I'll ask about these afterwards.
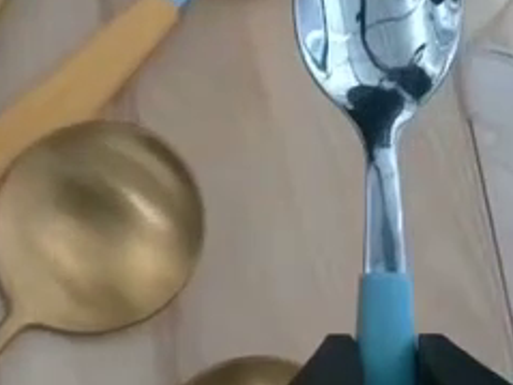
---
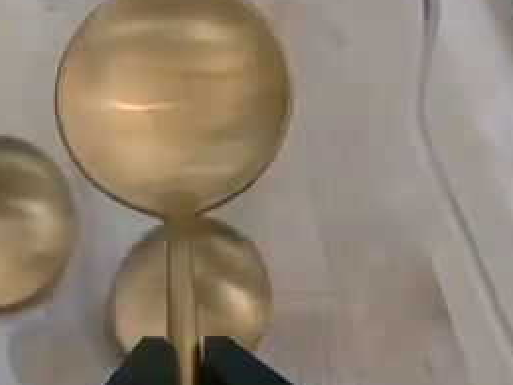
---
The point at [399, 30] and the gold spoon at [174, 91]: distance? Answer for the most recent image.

Around 24.0 cm.

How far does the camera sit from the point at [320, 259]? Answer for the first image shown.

Around 21.8 cm.

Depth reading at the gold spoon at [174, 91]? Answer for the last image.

Around 12.7 cm.

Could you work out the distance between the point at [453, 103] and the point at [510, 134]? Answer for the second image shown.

Around 3.0 cm.

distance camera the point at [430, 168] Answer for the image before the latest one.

Around 25.9 cm.

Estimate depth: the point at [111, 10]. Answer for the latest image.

Around 13.0 cm.

